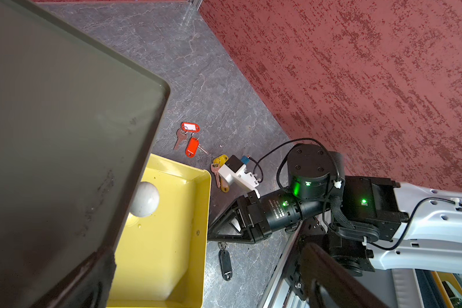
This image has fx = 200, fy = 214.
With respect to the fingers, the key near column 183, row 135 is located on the left.
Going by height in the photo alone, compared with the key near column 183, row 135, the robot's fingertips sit lower.
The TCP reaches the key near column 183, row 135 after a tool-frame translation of 0.054 m left, 0.098 m down and 0.341 m forward.
